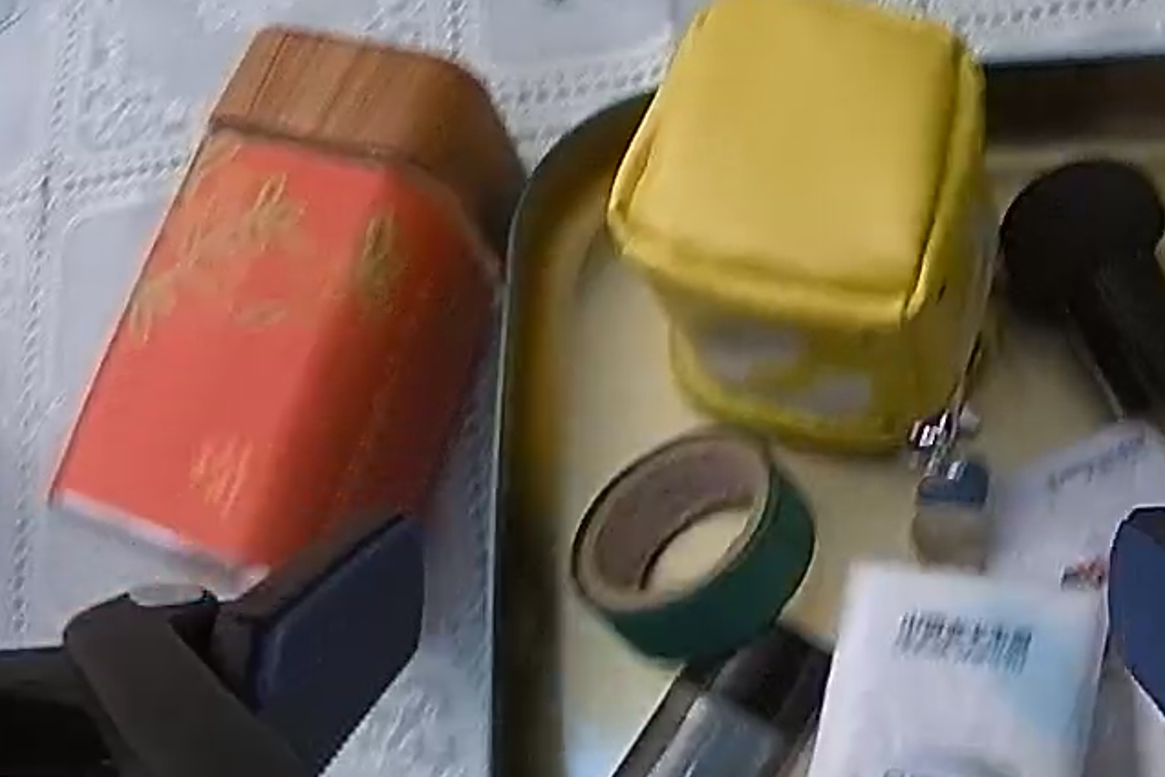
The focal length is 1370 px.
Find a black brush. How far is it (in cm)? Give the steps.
Location: (1111, 278)
Endpoints: (1060, 166), (1132, 418)
Size in the image = sqrt((1132 - 1060)^2 + (418 - 166)^2) = 262 px
True size ≈ 5.8 cm
Distance = focal length * true size / size in the image = 1370 * 5.8 / 262 = 30.3 cm
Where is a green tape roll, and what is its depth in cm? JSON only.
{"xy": [688, 543], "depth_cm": 27.0}
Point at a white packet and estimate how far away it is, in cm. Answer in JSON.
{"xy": [955, 735], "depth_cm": 24.3}
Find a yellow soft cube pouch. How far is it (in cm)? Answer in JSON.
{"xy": [809, 214], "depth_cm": 24.6}
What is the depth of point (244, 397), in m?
0.252
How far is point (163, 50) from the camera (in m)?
0.373
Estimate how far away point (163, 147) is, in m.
0.356
